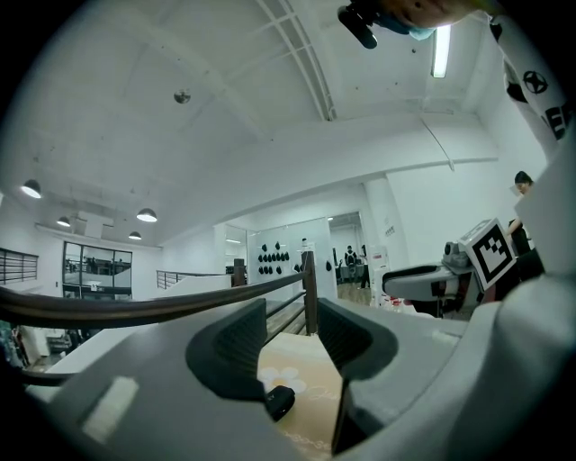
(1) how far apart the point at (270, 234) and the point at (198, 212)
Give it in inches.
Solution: They're about 88.3 in apart.
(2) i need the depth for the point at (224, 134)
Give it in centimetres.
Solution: Roughly 218.9 cm.
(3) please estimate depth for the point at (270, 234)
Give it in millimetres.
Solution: Its depth is about 4416 mm.
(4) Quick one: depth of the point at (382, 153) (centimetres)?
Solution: It's roughly 150.2 cm from the lens.
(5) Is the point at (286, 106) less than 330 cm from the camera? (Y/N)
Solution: Y
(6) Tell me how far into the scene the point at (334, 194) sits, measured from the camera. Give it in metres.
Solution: Its depth is about 3.675 m.
